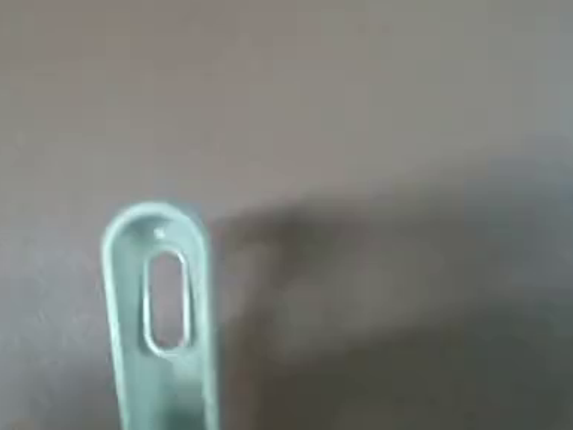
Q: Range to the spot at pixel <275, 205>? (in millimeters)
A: Approximately 257 mm
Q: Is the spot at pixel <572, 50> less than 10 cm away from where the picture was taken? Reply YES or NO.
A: NO
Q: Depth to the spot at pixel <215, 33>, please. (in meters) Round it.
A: Approximately 0.26 m
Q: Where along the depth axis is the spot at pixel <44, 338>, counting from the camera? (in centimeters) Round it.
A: Approximately 25 cm
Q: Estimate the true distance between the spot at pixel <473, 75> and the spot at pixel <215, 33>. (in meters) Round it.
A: Approximately 0.12 m
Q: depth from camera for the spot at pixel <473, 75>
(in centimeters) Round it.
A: Approximately 27 cm
